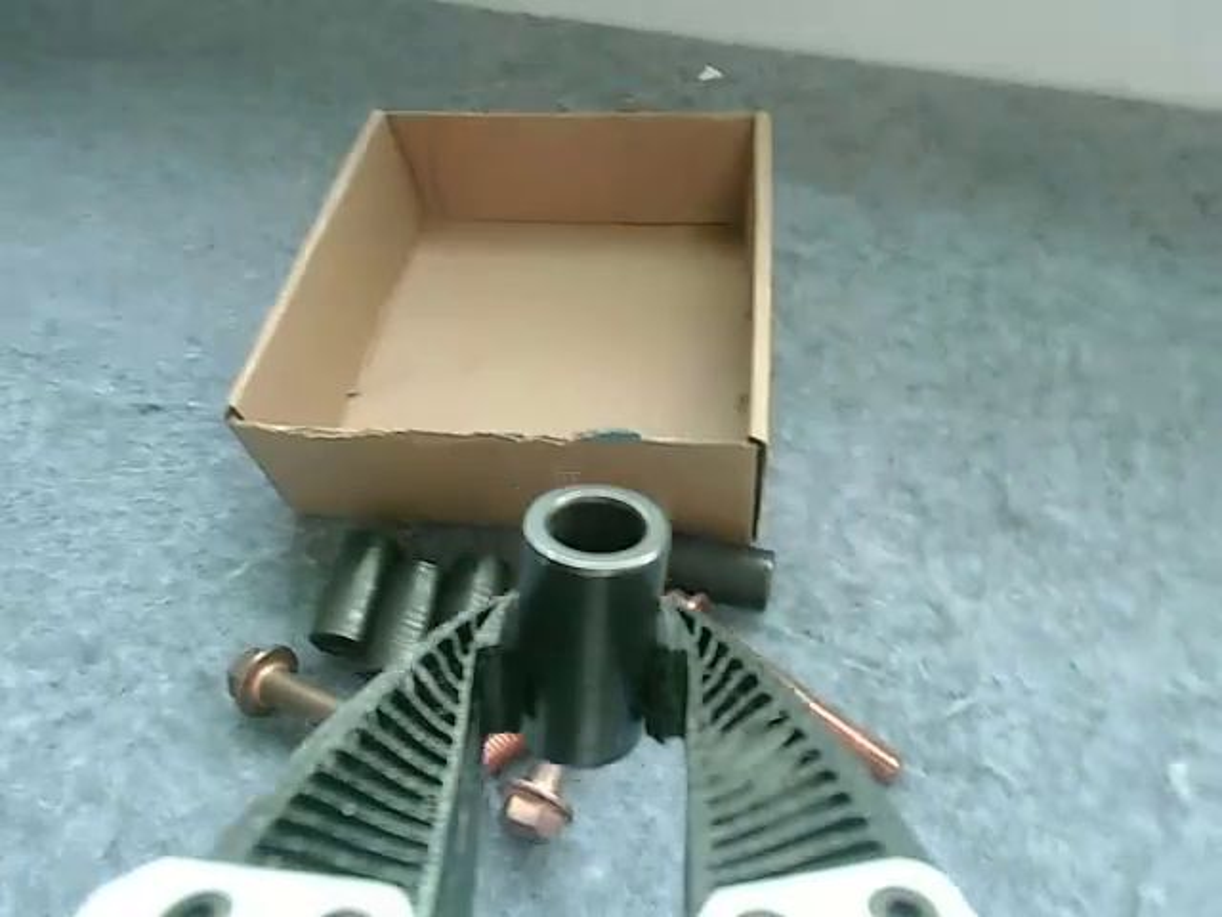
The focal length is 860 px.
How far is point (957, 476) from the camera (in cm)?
27.6
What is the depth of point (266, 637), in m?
0.260
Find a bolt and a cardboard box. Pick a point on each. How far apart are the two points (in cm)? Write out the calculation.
Bolt: pixel (537, 812), depth ≈ 20.9 cm
Cardboard box: pixel (524, 306), depth ≈ 33.4 cm
Difference in the image plane ≈ 14.6 cm
Depth difference = 33.4 - 20.9 = 12.5 cm
Distance = √(difference in the image plane² + depth difference²) = √(14.6² + 12.5²) = 19.2 cm
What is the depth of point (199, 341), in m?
0.339
